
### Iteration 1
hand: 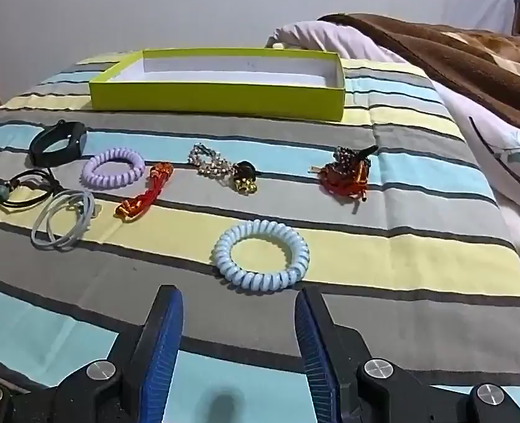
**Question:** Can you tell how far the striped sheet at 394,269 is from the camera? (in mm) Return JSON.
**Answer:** {"estimate_mm": 209}

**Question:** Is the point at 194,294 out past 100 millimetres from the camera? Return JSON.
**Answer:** {"estimate": true}


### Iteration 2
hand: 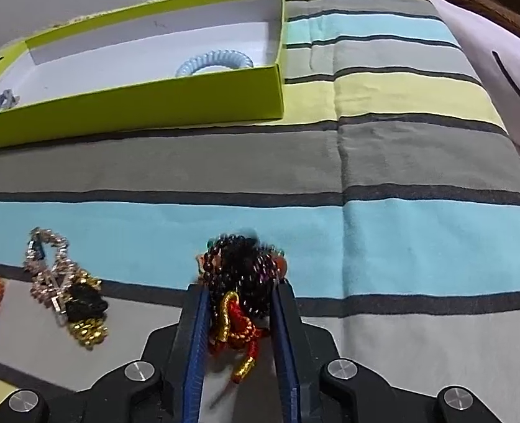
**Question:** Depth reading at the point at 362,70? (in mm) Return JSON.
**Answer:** {"estimate_mm": 226}

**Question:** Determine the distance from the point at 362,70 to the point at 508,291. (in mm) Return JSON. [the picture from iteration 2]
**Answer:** {"estimate_mm": 160}

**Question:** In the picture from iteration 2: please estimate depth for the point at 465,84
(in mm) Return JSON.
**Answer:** {"estimate_mm": 207}


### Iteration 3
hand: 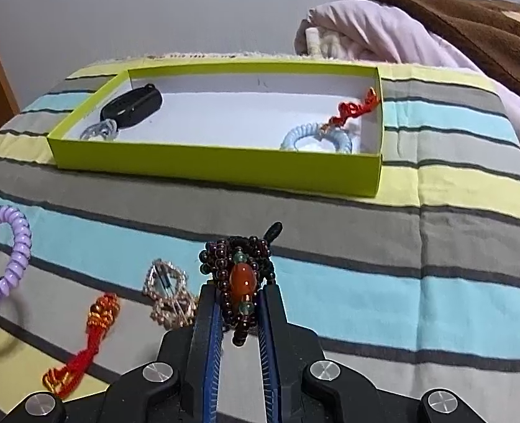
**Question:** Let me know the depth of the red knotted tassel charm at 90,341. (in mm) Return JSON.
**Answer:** {"estimate_mm": 182}


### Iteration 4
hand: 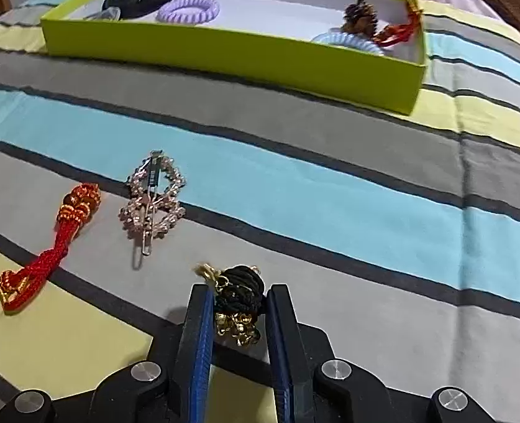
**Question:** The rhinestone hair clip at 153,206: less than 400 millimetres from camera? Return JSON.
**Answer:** {"estimate": true}

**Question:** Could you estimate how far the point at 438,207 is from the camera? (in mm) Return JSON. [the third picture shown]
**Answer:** {"estimate_mm": 231}

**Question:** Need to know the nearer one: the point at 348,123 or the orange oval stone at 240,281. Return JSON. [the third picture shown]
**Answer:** {"estimate": "orange oval stone at 240,281"}

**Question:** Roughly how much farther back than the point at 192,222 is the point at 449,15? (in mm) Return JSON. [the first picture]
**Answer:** {"estimate_mm": 1401}

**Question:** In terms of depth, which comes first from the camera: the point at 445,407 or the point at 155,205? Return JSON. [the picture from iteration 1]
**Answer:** {"estimate": "point at 445,407"}

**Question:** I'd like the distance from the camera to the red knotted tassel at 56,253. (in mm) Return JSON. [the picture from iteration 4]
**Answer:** {"estimate_mm": 140}

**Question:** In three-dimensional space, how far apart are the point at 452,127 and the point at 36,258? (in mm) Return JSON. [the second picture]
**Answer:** {"estimate_mm": 224}

